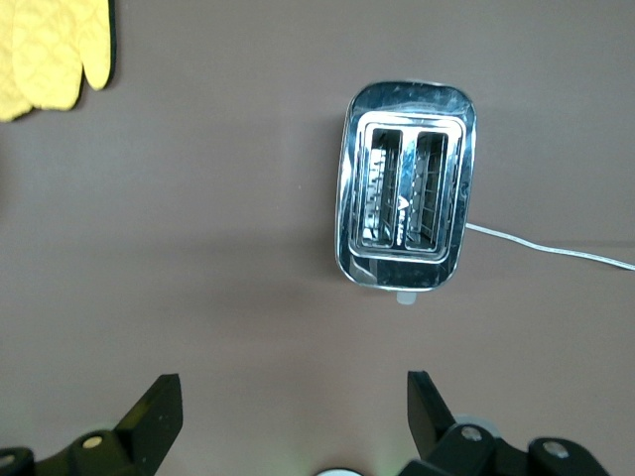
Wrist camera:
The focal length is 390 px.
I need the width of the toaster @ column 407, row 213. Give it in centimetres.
roughly 15.7 cm
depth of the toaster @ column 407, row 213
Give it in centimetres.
roughly 45.7 cm
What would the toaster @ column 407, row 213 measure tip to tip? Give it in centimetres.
roughly 24.5 cm
